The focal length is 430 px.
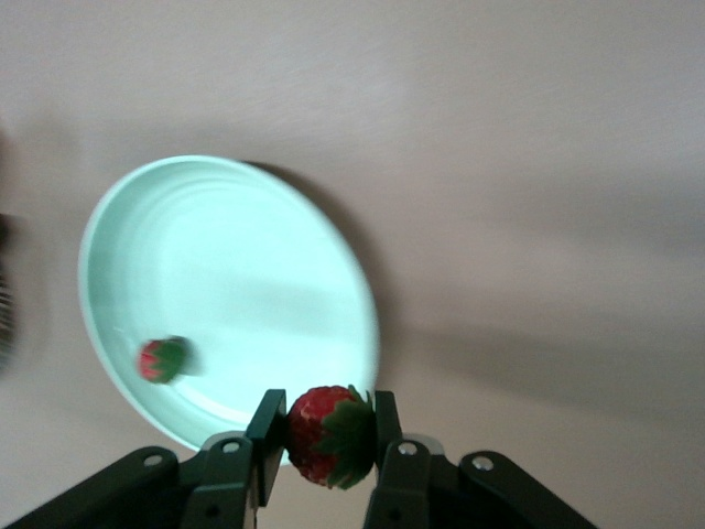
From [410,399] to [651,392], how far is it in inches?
5.00

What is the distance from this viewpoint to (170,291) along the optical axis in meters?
0.286

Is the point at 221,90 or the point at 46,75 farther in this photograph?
the point at 46,75

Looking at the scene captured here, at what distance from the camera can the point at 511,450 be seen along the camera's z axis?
0.249 m

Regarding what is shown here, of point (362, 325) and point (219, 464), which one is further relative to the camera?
point (362, 325)

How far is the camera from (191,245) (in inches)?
10.69

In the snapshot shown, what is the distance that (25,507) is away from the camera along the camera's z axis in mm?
418

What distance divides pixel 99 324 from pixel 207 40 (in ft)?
0.644

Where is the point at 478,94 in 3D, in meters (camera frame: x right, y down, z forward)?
(0.059, -0.084, 0.204)

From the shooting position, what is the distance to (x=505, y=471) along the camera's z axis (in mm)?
107

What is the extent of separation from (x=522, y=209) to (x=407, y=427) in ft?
0.483

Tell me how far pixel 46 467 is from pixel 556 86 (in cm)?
50.1

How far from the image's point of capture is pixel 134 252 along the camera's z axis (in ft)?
0.921

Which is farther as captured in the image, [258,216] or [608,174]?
[258,216]

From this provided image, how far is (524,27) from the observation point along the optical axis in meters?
0.191

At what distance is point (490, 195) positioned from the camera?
0.215 m

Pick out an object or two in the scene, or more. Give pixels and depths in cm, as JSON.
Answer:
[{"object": "plate", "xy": [242, 276], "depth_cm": 26.6}, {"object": "red strawberry", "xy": [325, 433], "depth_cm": 13.2}]

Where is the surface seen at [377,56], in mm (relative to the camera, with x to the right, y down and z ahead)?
(11, -106, 213)
